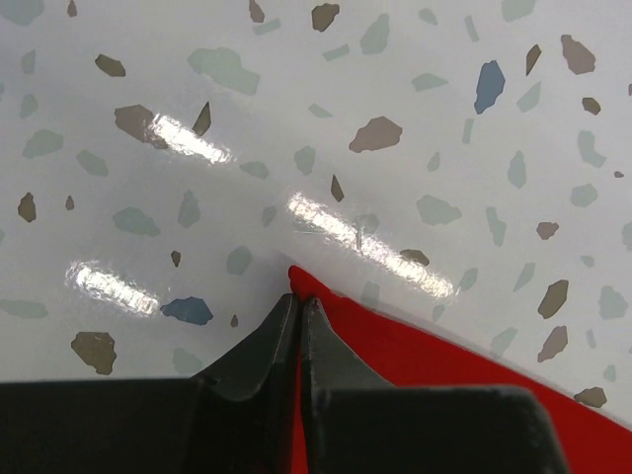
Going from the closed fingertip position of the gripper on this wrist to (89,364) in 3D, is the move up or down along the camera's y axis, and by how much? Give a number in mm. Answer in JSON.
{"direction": "down", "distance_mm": 25}

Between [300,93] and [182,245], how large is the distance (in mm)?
75

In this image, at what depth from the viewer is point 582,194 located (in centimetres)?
17.6

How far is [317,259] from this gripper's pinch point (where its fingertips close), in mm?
21

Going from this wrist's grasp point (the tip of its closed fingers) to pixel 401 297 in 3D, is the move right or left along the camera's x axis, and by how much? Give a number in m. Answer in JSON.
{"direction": "right", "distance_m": 0.043}

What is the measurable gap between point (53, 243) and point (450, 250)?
0.158 m

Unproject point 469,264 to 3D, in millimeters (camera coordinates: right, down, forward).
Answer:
(66, 11, 171)

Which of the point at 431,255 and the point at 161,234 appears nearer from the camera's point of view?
the point at 161,234

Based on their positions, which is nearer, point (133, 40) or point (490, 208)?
point (133, 40)

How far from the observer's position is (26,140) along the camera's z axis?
135 mm

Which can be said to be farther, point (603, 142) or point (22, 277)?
point (603, 142)

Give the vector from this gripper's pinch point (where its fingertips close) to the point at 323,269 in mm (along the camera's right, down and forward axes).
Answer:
(9, -12, 12)

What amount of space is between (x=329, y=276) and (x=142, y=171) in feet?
0.272

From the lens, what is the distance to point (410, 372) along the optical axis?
0.567 feet

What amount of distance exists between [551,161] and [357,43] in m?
0.100

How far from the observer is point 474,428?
31 millimetres

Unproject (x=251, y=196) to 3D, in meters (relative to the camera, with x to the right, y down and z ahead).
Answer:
(-0.028, -0.017, 0.151)

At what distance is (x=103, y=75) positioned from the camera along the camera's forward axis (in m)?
0.136

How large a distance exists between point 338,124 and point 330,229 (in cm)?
4.2

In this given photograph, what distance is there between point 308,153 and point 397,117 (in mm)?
39

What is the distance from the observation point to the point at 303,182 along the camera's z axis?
15.3cm

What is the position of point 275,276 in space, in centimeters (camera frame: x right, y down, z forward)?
(-1.9, 1.5, 15.7)

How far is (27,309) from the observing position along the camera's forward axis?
14.3cm

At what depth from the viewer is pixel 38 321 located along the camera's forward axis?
144 millimetres

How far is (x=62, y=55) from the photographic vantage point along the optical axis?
13.3 cm
